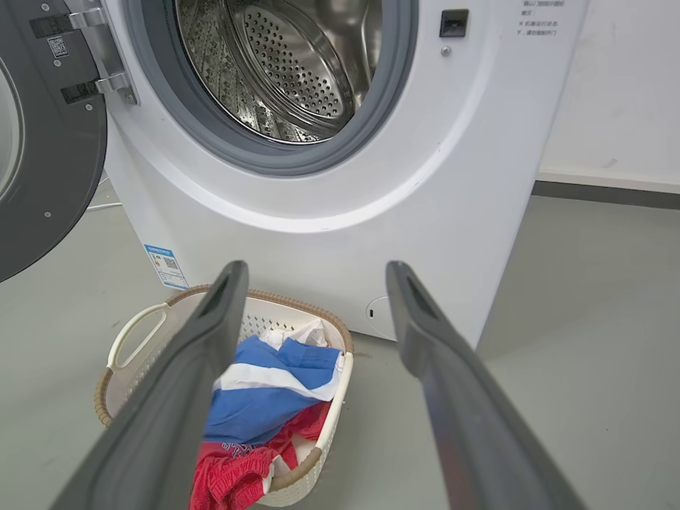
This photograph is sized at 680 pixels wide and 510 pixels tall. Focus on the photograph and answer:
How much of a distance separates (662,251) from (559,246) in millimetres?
207

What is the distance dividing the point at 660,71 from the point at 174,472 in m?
1.05

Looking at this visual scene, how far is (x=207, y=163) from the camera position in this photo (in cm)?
48.9

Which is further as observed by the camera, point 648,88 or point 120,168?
point 648,88

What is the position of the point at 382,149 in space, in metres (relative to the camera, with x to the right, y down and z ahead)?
(0.048, -0.120, 0.402)

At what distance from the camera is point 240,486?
12.47 inches

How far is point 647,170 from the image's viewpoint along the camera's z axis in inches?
33.85

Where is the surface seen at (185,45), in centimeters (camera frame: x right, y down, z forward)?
(-20.7, -28.2, 44.5)

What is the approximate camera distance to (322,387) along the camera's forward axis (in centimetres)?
45.3

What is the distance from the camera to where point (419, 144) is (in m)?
0.38

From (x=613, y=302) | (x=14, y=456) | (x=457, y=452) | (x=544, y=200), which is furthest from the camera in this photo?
(x=544, y=200)

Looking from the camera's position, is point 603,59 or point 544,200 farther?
point 544,200

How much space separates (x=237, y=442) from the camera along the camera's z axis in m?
0.43

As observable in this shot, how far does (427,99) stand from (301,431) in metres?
0.43

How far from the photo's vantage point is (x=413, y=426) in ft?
1.70

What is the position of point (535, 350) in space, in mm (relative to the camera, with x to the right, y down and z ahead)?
(326, 160, 609)

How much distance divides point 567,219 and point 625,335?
0.35m

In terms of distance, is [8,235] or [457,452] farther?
[8,235]

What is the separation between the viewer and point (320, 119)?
0.78 m

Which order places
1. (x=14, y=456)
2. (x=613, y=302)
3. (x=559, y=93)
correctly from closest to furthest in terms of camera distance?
(x=559, y=93)
(x=14, y=456)
(x=613, y=302)

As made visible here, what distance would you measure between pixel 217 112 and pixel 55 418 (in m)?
0.56

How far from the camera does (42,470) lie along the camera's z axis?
463 millimetres

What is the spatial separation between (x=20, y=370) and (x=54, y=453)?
222mm
